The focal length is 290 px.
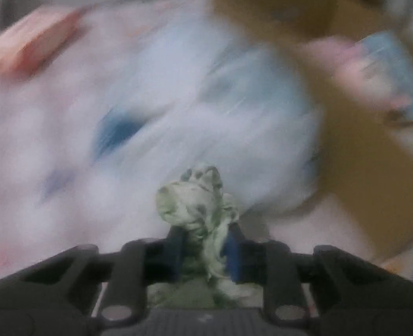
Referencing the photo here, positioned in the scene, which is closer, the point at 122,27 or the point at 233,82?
the point at 233,82

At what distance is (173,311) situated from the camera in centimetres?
6.2

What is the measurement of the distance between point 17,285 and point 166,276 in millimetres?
48

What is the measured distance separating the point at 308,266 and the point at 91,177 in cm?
24.9

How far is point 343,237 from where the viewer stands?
266 mm

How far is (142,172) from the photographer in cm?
23.0

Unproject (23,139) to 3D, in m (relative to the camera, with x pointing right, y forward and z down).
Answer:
(-0.224, 0.309, -0.033)

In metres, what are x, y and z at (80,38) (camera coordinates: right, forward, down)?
(-0.234, 0.472, -0.238)

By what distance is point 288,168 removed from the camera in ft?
0.733

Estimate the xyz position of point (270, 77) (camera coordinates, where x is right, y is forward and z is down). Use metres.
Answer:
(0.056, 0.245, -0.079)

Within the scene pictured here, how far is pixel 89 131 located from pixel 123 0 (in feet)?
6.174

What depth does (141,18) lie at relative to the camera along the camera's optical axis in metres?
0.534

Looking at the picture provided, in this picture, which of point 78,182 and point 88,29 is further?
point 88,29

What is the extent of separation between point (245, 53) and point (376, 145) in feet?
0.477

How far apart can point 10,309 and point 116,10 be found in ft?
2.142

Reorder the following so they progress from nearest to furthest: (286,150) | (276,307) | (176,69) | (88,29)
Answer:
(276,307) < (286,150) < (176,69) < (88,29)

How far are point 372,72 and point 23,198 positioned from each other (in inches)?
17.67

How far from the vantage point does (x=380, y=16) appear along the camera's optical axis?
0.397 meters

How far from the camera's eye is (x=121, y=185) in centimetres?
25.2

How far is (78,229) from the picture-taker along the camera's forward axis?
0.816 ft

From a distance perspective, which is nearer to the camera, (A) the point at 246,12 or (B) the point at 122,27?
(A) the point at 246,12

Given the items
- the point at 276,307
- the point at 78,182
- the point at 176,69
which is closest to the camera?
the point at 276,307

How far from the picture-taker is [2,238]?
0.227m
